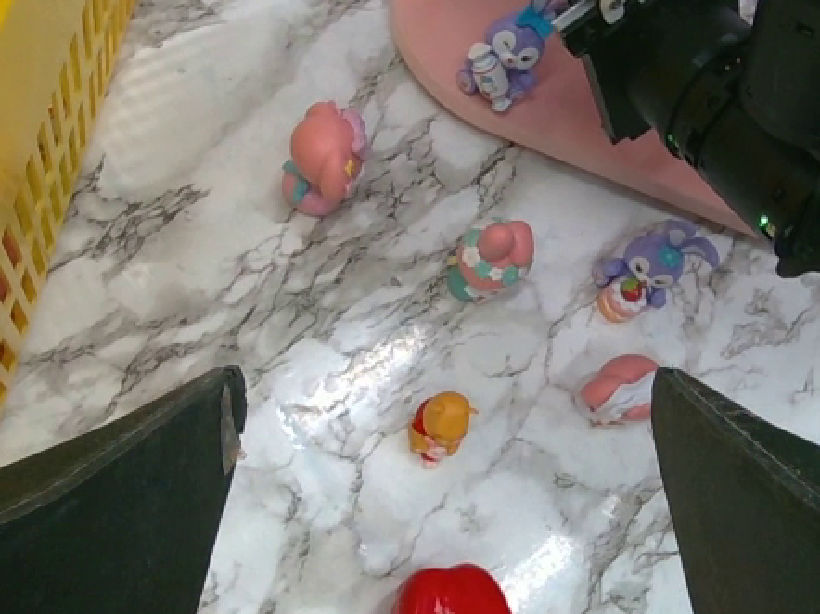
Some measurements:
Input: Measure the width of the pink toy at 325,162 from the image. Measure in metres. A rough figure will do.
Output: Roughly 0.04 metres.
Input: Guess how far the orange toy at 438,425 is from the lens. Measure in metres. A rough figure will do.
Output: Roughly 0.37 metres.
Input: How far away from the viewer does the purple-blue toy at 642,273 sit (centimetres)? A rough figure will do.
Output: Roughly 44 centimetres.
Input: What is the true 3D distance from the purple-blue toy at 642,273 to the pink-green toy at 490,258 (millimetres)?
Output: Roughly 106 millimetres.
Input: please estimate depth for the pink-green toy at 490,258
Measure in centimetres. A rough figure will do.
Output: Roughly 39 centimetres.
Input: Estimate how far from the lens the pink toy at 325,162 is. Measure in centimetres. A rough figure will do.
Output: Roughly 38 centimetres.
